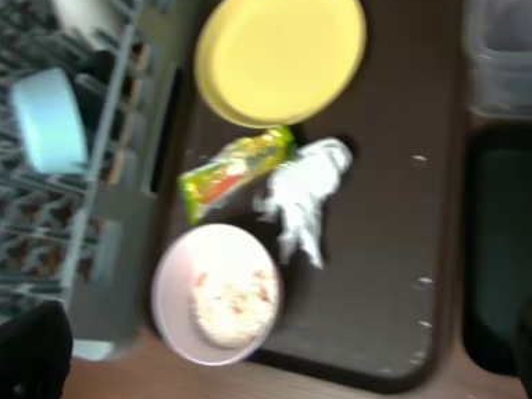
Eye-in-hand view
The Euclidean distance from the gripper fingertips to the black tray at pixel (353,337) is 32 cm.
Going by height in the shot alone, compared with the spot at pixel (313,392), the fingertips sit higher.
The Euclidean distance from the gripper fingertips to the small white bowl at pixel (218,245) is 34 cm.
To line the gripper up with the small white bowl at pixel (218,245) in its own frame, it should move 6 cm to the left and 17 cm down.
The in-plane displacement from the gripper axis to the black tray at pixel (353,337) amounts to 6 cm to the right and 22 cm down.
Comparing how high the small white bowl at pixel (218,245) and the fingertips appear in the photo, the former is higher.
